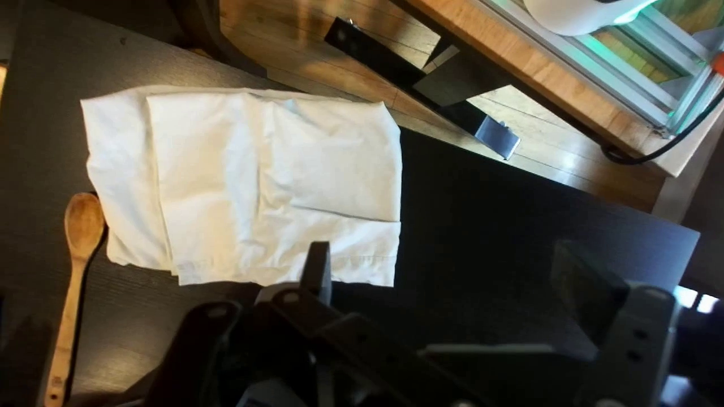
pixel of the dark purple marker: Not in this picture.
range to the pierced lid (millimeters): Pierced lid not found.
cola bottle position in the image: Not in frame.
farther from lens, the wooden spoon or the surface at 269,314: wooden spoon
